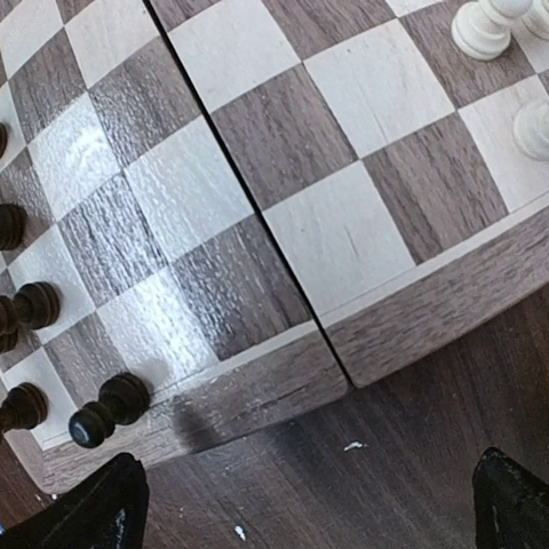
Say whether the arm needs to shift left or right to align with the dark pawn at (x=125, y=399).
Left, judging by the image.
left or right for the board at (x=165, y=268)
Going by the photo, left.
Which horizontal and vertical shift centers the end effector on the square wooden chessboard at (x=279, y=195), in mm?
That's 7 mm left and 66 mm up.
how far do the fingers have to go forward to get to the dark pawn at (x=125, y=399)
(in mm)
13 mm ahead.
